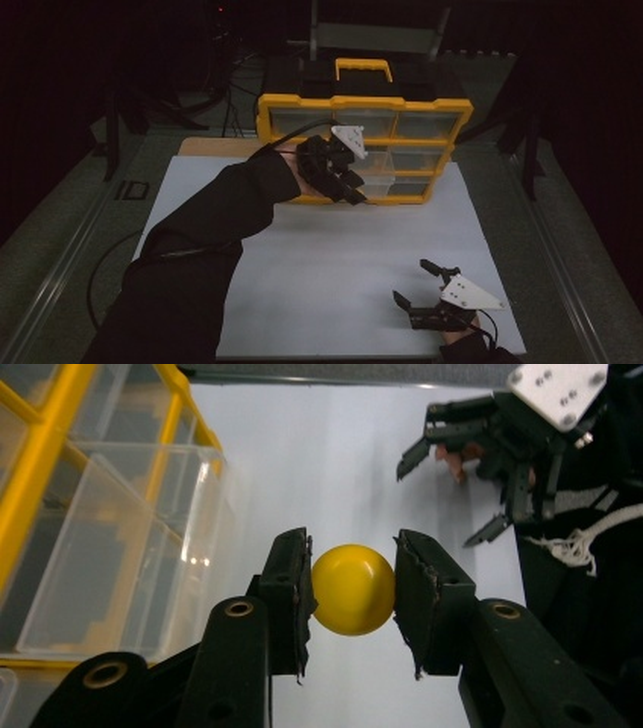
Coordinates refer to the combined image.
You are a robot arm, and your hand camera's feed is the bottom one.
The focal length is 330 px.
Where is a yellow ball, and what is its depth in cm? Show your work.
Position in the image: (352, 589)
Edges: (353, 543), (353, 634)
Apparent span = 634 - 543 = 91 px
Actual span: about 2.5 cm
Distance = focal length * actual span / apparent span = 330 * 2.5 / 91 = 9.1 cm
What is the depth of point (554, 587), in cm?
39.6
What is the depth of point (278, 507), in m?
0.394
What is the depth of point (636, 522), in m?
0.378
